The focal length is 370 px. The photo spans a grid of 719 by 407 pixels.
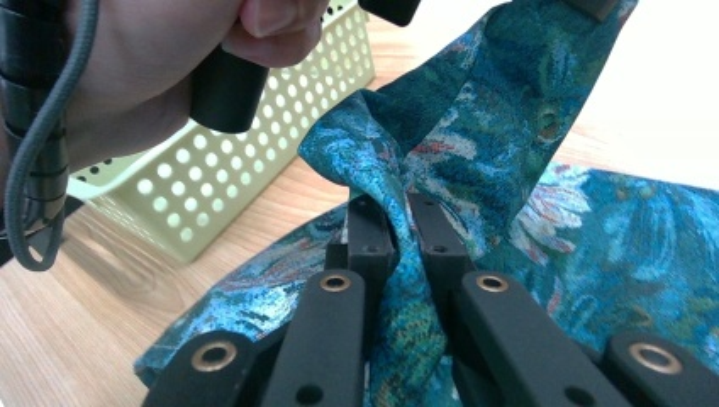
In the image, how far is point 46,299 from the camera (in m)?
0.282

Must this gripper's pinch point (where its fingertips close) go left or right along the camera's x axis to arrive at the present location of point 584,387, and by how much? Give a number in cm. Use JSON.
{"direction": "right", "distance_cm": 2.0}

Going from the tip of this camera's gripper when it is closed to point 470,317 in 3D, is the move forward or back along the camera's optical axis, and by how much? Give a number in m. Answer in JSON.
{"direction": "back", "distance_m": 0.047}

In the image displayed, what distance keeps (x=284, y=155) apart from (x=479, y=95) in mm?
209

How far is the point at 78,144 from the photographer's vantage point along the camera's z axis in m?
0.104

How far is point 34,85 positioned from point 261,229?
7.79 inches

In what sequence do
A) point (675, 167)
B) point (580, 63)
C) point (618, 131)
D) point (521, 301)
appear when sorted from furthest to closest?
point (618, 131) → point (675, 167) → point (580, 63) → point (521, 301)

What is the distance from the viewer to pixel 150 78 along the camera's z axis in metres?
0.094

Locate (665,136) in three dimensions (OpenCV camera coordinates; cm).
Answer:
(19.6, -4.2, 23.3)

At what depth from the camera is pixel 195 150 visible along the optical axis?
24.3 cm

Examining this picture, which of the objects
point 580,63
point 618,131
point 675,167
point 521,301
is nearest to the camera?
point 521,301

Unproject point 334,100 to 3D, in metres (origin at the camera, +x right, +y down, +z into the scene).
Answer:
(-0.022, -0.096, 0.348)

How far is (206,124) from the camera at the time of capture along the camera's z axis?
12.9 centimetres

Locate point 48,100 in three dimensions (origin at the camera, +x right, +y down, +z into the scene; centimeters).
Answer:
(-6.9, -2.3, 8.1)

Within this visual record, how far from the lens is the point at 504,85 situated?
0.130 metres

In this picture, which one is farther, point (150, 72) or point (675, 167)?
point (675, 167)

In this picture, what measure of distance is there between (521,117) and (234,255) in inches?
8.12

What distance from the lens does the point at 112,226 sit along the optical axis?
1.074ft

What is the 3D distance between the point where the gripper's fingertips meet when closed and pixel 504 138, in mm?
60

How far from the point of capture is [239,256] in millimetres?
259

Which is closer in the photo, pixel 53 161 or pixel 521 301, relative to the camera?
pixel 521 301

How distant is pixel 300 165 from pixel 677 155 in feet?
0.856

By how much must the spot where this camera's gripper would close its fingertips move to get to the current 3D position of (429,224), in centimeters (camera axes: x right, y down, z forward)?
(0.8, -0.1, -2.3)

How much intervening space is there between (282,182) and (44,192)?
0.694 ft

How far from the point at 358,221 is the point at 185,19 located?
62mm

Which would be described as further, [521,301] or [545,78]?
[545,78]

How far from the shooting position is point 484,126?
0.448 feet
